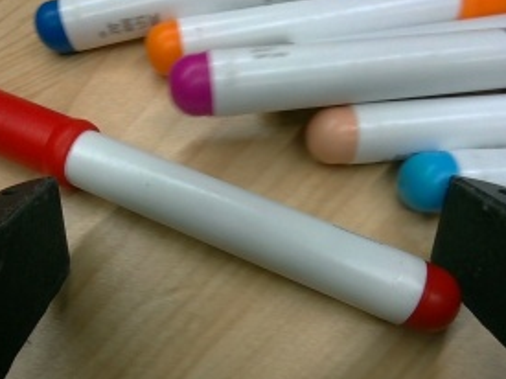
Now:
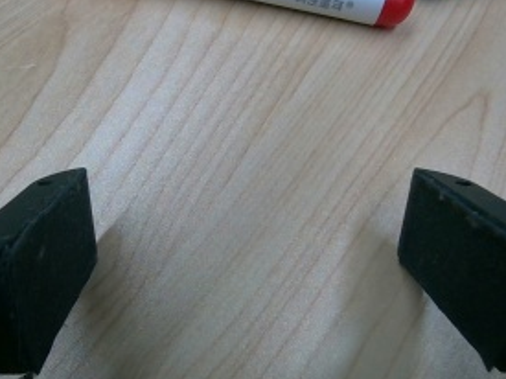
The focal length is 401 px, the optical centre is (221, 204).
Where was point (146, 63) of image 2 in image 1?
hidden
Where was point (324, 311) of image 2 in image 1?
out of view
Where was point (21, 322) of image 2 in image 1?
on the gripper
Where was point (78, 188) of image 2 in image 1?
on the gripper
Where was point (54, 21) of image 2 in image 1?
out of view
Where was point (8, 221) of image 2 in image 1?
on the gripper
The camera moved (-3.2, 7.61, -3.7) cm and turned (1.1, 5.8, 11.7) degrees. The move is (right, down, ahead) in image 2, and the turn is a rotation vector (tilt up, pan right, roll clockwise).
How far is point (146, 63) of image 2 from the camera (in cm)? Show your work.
Match in image 1: hidden, so can't triangulate
Depth by eye ≈ 12.7 cm
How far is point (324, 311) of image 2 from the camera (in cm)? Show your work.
Match in image 1: out of view, so can't triangulate
Depth by eye ≈ 9.6 cm
